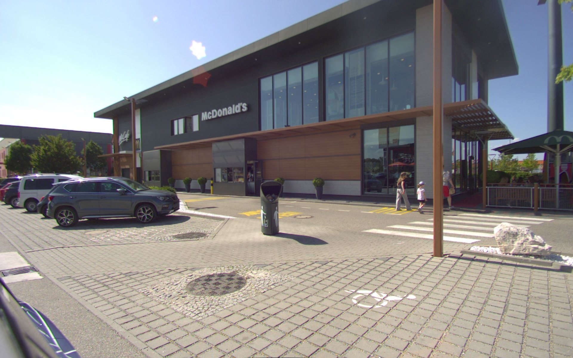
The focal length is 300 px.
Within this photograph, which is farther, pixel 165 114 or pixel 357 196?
pixel 165 114

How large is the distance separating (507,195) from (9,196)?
24833 mm

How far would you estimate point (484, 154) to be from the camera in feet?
38.9

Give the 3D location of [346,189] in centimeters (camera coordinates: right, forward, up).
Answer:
(345, 1604, -63)

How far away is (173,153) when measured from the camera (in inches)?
1098

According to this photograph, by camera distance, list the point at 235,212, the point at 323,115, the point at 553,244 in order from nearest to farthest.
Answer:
the point at 553,244, the point at 235,212, the point at 323,115

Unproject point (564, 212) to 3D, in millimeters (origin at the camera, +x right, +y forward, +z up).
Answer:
(9705, 10235, -1156)

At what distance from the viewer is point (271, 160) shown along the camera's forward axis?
19.6 meters

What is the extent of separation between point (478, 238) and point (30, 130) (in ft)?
272

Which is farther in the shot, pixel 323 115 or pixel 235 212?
pixel 323 115

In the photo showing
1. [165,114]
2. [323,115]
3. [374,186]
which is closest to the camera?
[323,115]

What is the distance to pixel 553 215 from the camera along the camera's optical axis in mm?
9922

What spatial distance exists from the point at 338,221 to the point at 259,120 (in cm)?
1240

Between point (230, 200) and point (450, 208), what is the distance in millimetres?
12343

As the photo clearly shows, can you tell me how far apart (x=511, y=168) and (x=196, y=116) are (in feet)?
133

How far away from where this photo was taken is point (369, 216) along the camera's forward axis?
1069 centimetres

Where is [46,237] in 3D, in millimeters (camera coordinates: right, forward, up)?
(-6954, 8788, -1693)

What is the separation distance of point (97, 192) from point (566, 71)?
463 inches

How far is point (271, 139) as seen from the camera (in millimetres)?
19597

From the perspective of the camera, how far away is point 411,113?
12.9 metres

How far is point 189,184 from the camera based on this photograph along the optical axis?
25.2 metres

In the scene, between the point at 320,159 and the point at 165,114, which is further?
the point at 165,114

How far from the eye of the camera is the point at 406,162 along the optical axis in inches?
2515
